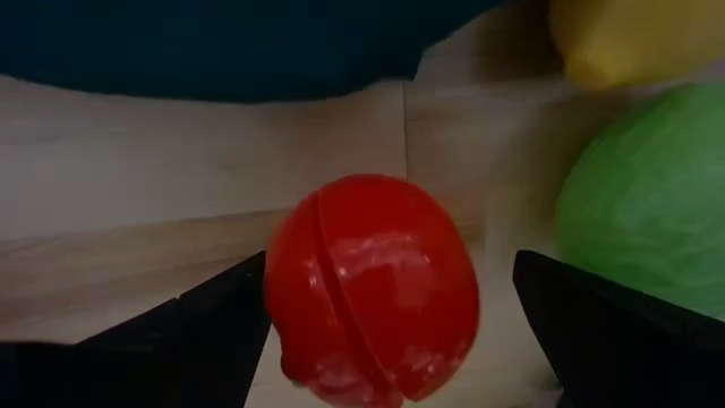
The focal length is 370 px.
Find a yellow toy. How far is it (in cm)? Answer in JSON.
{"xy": [630, 41], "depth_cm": 7.4}
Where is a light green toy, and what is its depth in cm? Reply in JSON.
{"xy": [640, 209], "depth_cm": 8.0}
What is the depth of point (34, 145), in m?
0.096
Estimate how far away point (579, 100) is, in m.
0.110
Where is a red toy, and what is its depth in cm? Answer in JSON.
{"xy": [370, 288], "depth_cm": 7.0}
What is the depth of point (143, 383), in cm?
5.2
